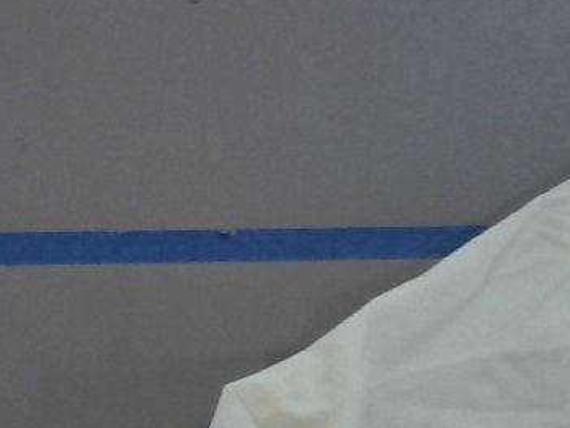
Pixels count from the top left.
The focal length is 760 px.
What is the distance between the camera and the surface at (441, 242)? 23.3 cm.
Check: the surface at (74, 5) nearer than 11 cm to camera? True or false? False.
Say the depth of the surface at (236, 289). 21.9 cm.
How far from the camera would you say the surface at (360, 206) is? 23.2 cm.
Checking: how far is the surface at (221, 57) from my camera right now? 24.1 cm.
i need the depth for the surface at (347, 250) 22.8 cm.
The surface at (409, 262) is how far from the camera? 22.9 cm.
